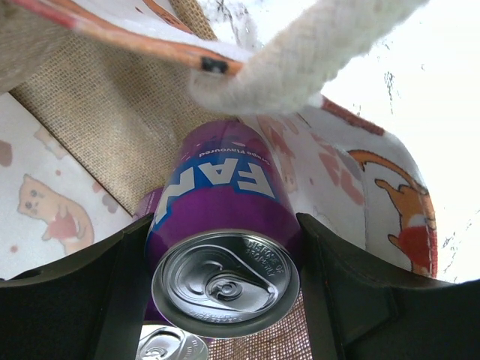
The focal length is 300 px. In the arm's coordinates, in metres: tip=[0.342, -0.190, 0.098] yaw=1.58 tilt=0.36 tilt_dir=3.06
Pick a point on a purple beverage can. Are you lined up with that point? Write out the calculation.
Purple beverage can: pixel (223, 241)
Where the gripper would land: (228, 220)
Offset right in the picture: about -0.001 m
Offset up in the picture: about 0.023 m (measured parallel to the ground, though from here the point appears below the landing spot)
Picture right, in the arm's axes = (cos(yaw), sin(yaw)) = (cos(1.58), sin(1.58)) = (-0.009, 1.000)
Picture up, in the arm's axes = (-sin(yaw), cos(yaw)) = (-1.000, -0.009)
Move = offset right * picture right + offset up * picture up = -0.001 * (-0.009, 1.000) + 0.023 * (-1.000, -0.009) = (-0.023, -0.001) m
Goal = tip + move = (0.342, -0.190) + (-0.023, -0.001) = (0.319, -0.191) m
Length of the move = sqrt((-0.023)^2 + (-0.001)^2) = 0.023 m
Lined up (within 0.02 m)? 0.023 >= 0.02, so no
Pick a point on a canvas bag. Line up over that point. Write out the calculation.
Canvas bag: pixel (109, 100)
Where the gripper would land: (228, 220)
Offset right in the picture: about -0.076 m
Offset up in the picture: about 0.044 m
Picture right, in the arm's axes = (cos(yaw), sin(yaw)) = (cos(1.58), sin(1.58)) = (-0.009, 1.000)
Picture up, in the arm's axes = (-sin(yaw), cos(yaw)) = (-1.000, -0.009)
Move = offset right * picture right + offset up * picture up = -0.076 * (-0.009, 1.000) + 0.044 * (-1.000, -0.009) = (-0.043, -0.076) m
Goal = tip + move = (0.342, -0.190) + (-0.043, -0.076) = (0.299, -0.266) m
Length of the move = sqrt((-0.043)^2 + (-0.076)^2) = 0.087 m
Lined up to begin with (within 0.02 m)? 0.087 >= 0.02, so no
